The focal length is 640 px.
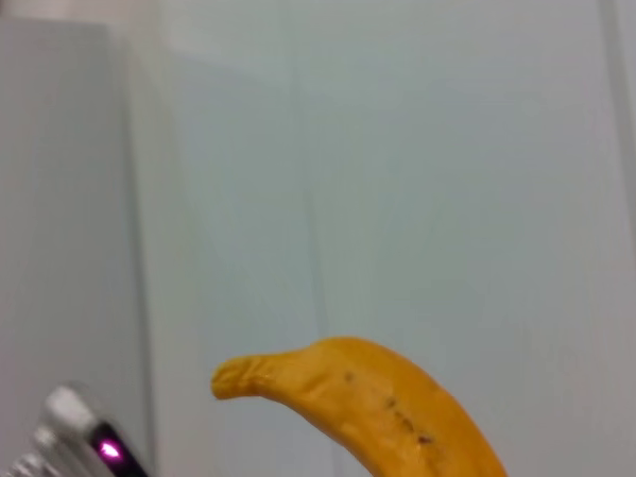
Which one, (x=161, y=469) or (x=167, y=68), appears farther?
(x=161, y=469)

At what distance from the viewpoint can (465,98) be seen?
1.578 feet

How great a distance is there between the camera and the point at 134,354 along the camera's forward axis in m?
1.402

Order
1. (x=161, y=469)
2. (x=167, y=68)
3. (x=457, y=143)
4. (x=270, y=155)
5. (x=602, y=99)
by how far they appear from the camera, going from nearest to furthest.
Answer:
1. (x=602, y=99)
2. (x=457, y=143)
3. (x=270, y=155)
4. (x=167, y=68)
5. (x=161, y=469)

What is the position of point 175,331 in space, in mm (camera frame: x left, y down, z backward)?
(255, 168, -1152)

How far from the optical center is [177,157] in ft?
3.442

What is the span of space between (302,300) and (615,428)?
0.383 meters

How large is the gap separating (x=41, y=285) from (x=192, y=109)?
2.051 feet

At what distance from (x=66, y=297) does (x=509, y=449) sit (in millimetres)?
1118

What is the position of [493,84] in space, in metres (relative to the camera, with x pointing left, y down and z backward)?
(-0.123, -0.109, -0.457)

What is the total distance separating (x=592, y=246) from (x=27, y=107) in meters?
1.277

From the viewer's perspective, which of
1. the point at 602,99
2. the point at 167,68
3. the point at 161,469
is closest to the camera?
the point at 602,99

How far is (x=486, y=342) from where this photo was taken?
1.595 ft

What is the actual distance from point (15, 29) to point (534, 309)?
4.305ft

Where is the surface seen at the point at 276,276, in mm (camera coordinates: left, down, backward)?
(50, 46, -770)

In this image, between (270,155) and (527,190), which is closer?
(527,190)

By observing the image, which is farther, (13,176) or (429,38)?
(13,176)

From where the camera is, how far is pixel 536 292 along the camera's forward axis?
44.2cm

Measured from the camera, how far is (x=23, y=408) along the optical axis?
132.5cm

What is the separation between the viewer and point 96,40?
1.428 m

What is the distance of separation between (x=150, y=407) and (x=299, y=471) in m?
0.730

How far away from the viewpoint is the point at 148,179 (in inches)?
49.09

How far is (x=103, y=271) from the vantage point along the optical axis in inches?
54.97
